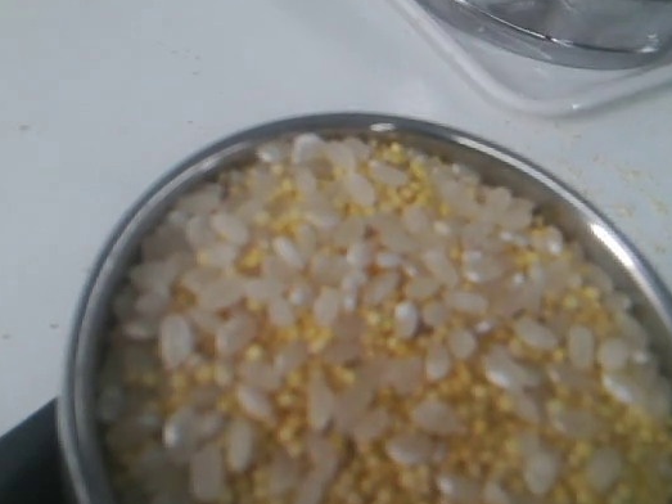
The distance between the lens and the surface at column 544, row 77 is 31.4 centimeters.
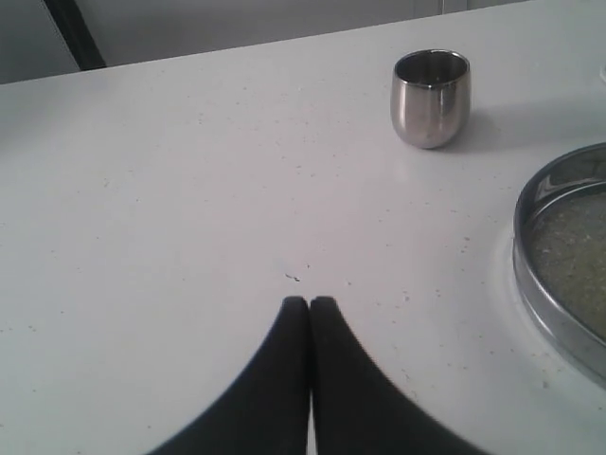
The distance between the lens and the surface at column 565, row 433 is 25.9 centimeters.
